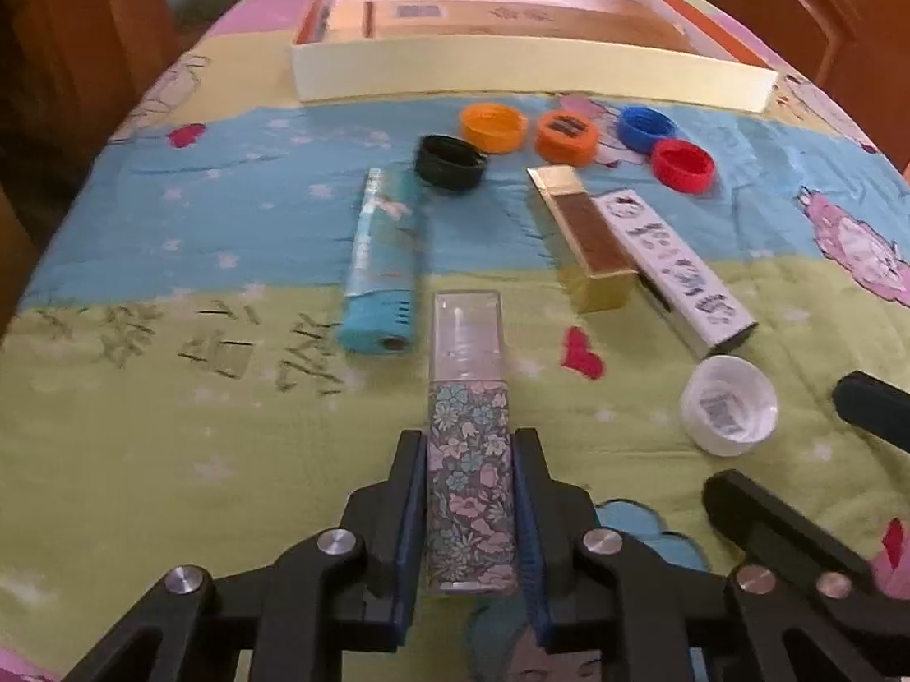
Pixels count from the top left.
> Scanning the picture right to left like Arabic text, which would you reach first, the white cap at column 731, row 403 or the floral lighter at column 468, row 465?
the white cap
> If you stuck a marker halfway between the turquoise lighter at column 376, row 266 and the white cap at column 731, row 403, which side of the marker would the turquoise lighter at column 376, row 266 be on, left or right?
left
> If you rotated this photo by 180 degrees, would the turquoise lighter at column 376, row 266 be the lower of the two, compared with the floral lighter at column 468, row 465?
yes
